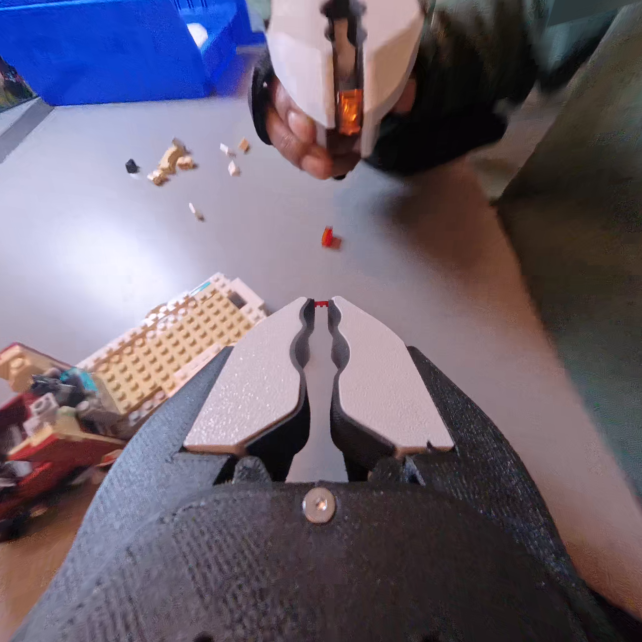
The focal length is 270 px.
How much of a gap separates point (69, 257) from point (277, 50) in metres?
0.262

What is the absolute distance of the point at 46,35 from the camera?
0.343 m

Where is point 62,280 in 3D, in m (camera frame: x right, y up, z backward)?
(-0.225, 0.035, -0.235)

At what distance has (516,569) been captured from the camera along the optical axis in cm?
4.3

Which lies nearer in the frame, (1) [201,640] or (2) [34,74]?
(1) [201,640]

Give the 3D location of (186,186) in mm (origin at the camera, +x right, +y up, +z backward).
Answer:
(-148, 147, -295)

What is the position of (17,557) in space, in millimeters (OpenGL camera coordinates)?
(-154, -120, -137)

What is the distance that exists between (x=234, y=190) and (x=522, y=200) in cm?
26.8

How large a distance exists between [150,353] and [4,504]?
8.7cm

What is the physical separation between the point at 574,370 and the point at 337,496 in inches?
7.57

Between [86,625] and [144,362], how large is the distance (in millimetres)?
155

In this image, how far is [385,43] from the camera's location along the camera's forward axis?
0.325 feet

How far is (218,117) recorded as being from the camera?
1.212 feet

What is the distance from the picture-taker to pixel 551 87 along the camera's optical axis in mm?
277

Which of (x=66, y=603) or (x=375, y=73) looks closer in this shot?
(x=66, y=603)

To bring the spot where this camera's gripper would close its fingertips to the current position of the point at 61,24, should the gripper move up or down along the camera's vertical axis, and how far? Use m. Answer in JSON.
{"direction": "up", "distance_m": 0.357}

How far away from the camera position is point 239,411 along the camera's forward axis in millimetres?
72

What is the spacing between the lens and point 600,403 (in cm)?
15.3

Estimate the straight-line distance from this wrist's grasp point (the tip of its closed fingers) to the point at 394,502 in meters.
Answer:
0.104

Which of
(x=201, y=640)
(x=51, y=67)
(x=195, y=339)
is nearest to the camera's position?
(x=201, y=640)

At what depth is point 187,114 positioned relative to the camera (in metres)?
0.380

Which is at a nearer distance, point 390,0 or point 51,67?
point 390,0

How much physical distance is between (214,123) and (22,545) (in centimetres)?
44.2

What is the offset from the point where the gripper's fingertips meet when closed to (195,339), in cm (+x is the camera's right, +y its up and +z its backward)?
(-8.2, -2.1, -3.3)

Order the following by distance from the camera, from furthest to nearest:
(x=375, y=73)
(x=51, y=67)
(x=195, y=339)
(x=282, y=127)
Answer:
(x=51, y=67)
(x=195, y=339)
(x=282, y=127)
(x=375, y=73)

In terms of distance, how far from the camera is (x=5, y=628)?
124 mm

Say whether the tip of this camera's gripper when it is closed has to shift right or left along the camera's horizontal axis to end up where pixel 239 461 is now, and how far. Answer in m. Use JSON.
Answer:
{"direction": "left", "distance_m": 0.018}
